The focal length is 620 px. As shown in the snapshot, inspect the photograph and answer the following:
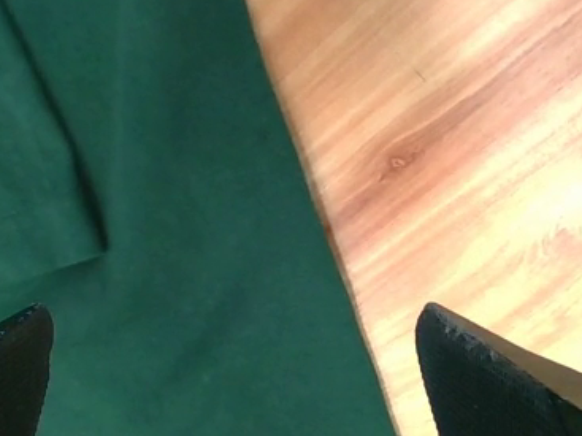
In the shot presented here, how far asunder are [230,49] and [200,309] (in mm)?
92

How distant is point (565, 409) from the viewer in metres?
0.089

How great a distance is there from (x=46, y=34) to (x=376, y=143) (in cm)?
11.5

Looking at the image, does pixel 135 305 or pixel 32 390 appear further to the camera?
pixel 135 305

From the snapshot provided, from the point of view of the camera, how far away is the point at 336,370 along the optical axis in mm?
223

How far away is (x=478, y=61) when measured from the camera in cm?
18.9

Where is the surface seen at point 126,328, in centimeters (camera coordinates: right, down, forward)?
(-6.3, 4.2, 22.9)

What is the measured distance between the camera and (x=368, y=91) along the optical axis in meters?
0.196

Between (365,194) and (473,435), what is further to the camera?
(365,194)

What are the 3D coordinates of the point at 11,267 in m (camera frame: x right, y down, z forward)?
(-0.105, 0.018, 0.222)

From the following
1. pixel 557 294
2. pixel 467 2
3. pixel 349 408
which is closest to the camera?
pixel 467 2

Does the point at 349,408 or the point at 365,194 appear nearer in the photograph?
the point at 365,194

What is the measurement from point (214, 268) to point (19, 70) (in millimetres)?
96

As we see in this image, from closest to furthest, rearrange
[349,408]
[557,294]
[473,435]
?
[473,435]
[557,294]
[349,408]

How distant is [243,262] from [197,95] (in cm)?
5.9

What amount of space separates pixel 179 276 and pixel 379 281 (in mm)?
71

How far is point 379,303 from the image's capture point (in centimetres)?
21.5

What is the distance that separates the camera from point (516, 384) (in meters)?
0.103

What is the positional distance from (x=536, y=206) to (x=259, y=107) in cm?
9.3

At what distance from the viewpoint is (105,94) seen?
20.4 centimetres

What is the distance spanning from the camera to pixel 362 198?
205mm

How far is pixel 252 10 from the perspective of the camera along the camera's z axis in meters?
0.193

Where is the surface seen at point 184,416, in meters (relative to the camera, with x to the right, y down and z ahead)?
(-0.042, 0.078, 0.237)
